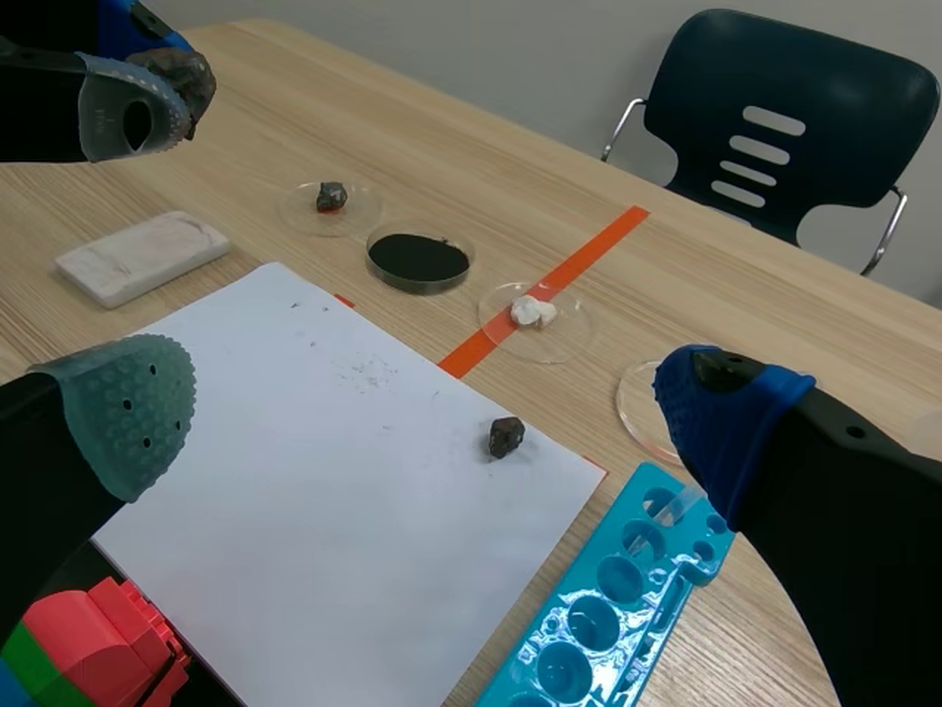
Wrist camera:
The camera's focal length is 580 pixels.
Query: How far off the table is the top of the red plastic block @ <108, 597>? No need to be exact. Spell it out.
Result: Forty millimetres.
